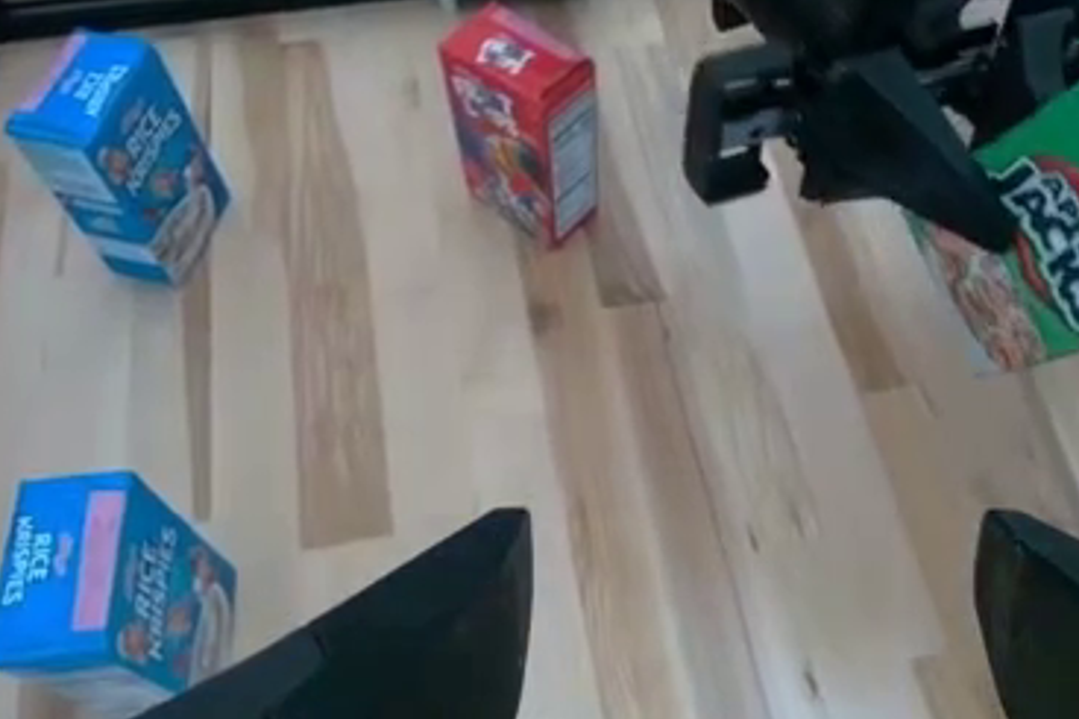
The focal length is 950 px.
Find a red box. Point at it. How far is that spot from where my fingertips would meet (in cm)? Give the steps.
Where the fingertips would meet: at (765, 553), depth ~ 10.9 cm
Red box: at (520, 77), depth ~ 48.7 cm
Ahead = object depth - fingertip depth = 48.7 - 10.9 = 37.8 cm
Right of the fingertips ~ -8.9 cm
Down from the fingertips ~ -18.0 cm
Distance = sqrt(ahead**2 + right**2 + down**2) = sqrt(37.8**2 + (-8.9)**2 + (-18.0)**2) = 42.8 cm
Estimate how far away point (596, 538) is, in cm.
50.0
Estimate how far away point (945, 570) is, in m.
0.50
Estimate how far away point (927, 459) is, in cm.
53.4
